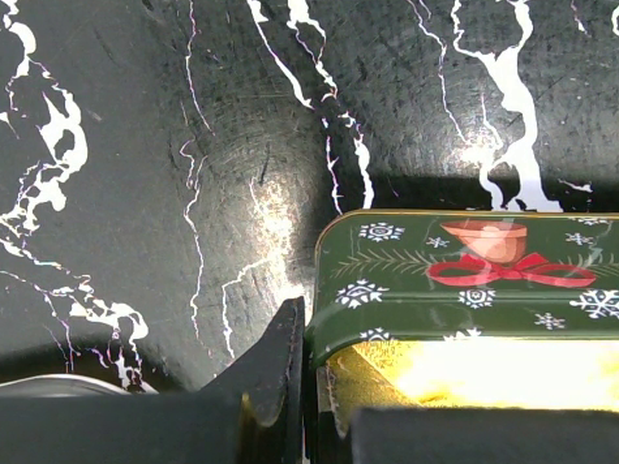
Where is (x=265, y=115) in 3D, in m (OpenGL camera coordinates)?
(-0.015, 0.039, -0.171)

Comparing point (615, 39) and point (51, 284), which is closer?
point (615, 39)

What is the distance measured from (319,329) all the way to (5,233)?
14.3 cm

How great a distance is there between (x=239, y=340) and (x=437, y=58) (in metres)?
0.123

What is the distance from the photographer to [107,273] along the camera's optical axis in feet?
0.631

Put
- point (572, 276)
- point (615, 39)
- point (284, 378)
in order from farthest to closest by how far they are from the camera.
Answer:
point (615, 39) → point (572, 276) → point (284, 378)

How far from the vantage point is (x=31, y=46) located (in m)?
0.172

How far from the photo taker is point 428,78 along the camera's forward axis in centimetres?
16.3

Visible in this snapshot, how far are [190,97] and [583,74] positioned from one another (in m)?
0.126

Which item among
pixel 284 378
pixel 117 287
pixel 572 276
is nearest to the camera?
pixel 284 378

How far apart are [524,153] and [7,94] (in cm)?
17.6

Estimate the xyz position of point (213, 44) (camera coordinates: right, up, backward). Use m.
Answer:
(-0.031, 0.060, -0.166)

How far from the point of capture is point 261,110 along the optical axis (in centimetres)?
17.0

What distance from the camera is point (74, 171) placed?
0.598 ft

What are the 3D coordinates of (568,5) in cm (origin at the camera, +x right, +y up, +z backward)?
(7.9, 6.9, -15.3)

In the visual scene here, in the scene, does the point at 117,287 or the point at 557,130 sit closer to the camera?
the point at 557,130

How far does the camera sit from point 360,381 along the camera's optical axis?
3.61 inches

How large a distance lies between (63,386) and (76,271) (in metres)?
0.044

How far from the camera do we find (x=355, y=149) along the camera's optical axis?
0.171m

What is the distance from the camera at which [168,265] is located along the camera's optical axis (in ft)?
0.620

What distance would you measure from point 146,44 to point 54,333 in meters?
0.117

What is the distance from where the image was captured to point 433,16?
0.517 feet

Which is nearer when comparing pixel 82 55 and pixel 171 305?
pixel 82 55
